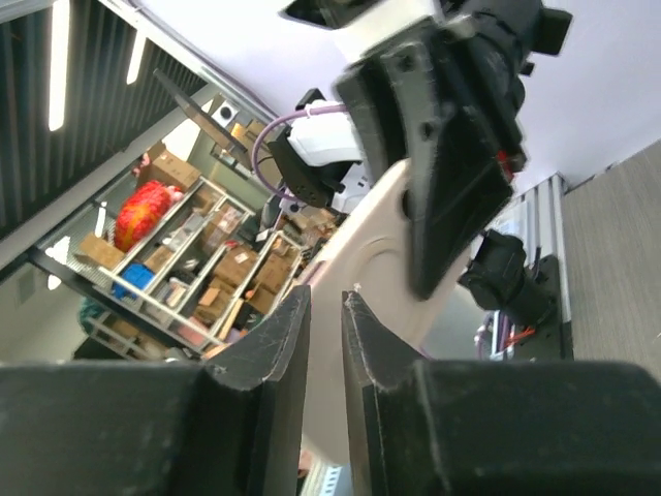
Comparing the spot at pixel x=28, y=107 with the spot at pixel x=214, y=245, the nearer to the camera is the spot at pixel x=28, y=107.
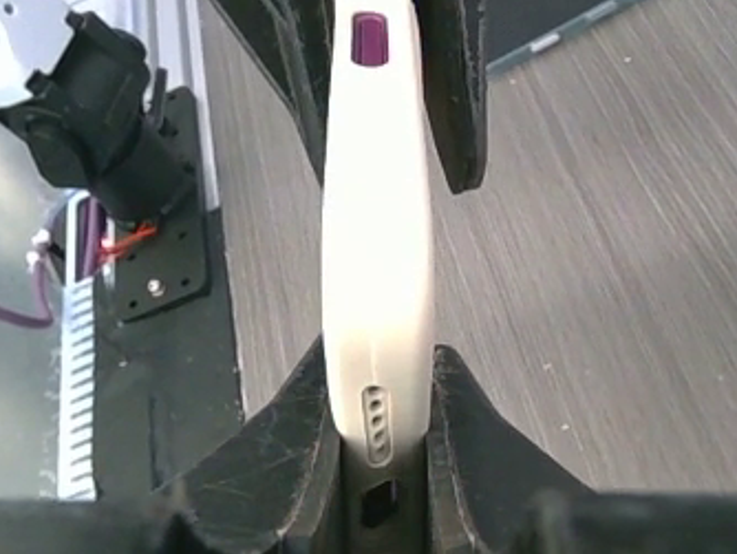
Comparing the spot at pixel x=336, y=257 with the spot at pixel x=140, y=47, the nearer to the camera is the spot at pixel x=336, y=257.
